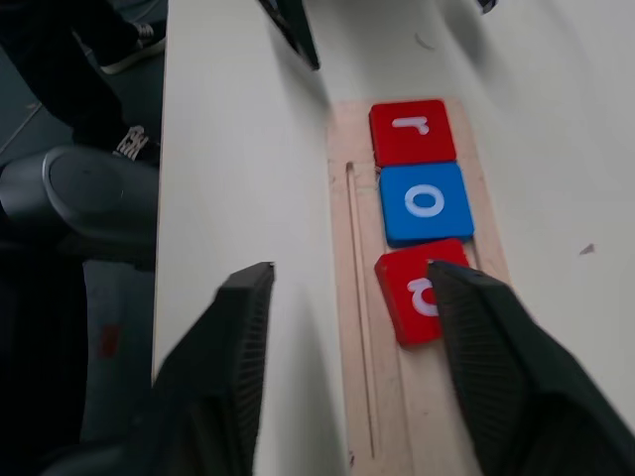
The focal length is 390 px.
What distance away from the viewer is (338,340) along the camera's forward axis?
0.139 meters

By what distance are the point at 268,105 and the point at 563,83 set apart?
133mm

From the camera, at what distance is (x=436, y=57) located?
0.603 ft

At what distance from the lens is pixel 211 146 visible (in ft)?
0.579

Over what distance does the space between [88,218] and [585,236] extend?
310mm

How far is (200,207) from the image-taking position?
0.165m

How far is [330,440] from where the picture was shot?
12.8 centimetres

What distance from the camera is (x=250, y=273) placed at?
10.2 centimetres

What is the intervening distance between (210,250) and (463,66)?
0.465ft

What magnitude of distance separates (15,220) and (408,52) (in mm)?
276

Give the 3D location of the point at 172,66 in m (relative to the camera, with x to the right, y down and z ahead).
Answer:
(-0.072, -0.088, 0.199)

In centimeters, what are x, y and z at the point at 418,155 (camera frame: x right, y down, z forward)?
(4.1, -3.2, 15.2)

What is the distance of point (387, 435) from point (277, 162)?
113mm

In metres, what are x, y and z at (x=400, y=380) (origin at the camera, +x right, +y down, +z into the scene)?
(0.028, 0.046, 0.126)

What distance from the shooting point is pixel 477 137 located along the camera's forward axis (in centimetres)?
16.6

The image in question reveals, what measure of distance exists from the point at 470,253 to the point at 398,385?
0.178ft

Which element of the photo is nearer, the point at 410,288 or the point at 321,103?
the point at 410,288

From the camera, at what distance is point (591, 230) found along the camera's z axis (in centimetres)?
14.7

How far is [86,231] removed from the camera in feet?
0.975

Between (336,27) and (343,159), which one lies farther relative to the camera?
(336,27)

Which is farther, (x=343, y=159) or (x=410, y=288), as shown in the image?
(x=343, y=159)
